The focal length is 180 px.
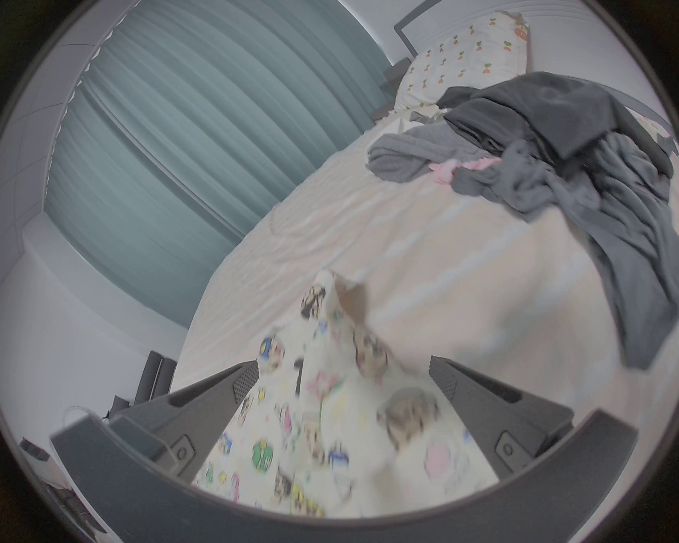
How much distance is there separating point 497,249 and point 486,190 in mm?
91

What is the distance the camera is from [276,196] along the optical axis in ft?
4.056

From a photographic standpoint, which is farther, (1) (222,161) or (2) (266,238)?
(1) (222,161)

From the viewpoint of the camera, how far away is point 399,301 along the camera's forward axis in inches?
7.22

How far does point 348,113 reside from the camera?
3.373 ft

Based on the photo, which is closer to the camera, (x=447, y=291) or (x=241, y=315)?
(x=447, y=291)

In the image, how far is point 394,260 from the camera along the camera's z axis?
0.723 ft

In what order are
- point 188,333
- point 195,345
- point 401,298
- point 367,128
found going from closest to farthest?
point 401,298 → point 195,345 → point 188,333 → point 367,128

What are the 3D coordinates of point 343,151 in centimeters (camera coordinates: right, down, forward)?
(2.3, -63.8, 86.5)

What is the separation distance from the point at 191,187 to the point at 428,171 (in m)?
1.509

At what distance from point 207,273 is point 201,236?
38.7cm

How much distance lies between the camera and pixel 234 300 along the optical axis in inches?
21.24

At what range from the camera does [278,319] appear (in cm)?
30.4

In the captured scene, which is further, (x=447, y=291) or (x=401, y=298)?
(x=401, y=298)

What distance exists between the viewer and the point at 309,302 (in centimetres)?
21.0

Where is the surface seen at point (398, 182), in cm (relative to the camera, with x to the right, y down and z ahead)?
(11.5, -17.3, 32.7)

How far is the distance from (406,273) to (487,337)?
10.6 centimetres

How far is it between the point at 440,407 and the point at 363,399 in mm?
53

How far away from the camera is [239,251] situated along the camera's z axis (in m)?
0.977

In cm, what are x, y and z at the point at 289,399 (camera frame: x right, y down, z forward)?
(-5.5, 14.3, 17.6)

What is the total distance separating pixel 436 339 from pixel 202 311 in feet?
3.432

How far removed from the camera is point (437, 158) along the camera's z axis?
0.831 feet

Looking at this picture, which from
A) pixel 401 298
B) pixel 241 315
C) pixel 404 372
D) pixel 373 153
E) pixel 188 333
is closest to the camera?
pixel 404 372
